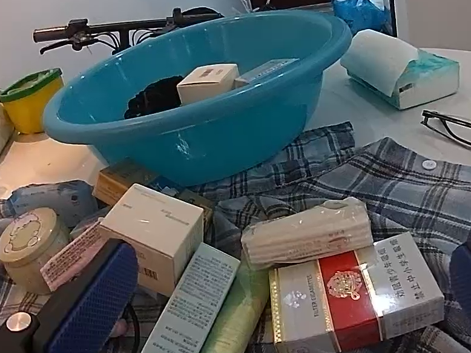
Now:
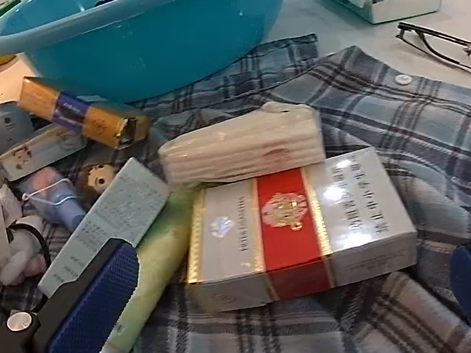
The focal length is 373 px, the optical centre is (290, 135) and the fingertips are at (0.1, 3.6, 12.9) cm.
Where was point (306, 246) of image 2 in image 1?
[363, 311]
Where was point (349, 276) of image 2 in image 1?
[394, 331]
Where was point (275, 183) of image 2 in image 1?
[335, 263]
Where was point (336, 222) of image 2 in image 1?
[385, 292]
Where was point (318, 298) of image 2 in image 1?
[371, 349]
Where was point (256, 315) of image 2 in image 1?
out of view
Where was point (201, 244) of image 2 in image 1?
[281, 313]
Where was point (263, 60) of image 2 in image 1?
[307, 148]
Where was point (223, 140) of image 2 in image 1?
[295, 231]
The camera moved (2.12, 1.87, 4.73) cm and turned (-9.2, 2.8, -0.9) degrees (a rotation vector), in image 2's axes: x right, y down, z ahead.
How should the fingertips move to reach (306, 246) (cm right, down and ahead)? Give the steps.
In image 1: (363, 311)
Lens distortion: too large to triangulate
Depth ≈ 13.3 cm
Right of the camera = (x - centre x) * depth / focal length = (306 - 290) * 13.3 / 373 = 0.6 cm
Down from the camera = (y - centre y) * depth / focal length = (246 - 135) * 13.3 / 373 = 4.0 cm
Offset = (right, down, depth) - fingertips = (0.6, 4.0, 13.3) - (0.1, 3.6, 12.9) = (0.5, 0.4, 0.4) cm
Between the fingers? yes
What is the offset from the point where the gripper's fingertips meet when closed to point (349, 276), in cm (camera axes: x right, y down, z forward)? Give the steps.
In image 1: (394, 331)
Lens distortion: too large to triangulate
Depth ≈ 13.5 cm
Right of the camera ≈ 2.2 cm
Down from the camera ≈ 5.4 cm
Offset = (right, down, depth) - fingertips = (2.2, 5.4, 13.5) - (0.1, 3.6, 12.9) = (2.1, 1.8, 0.6) cm
Between the fingers? no
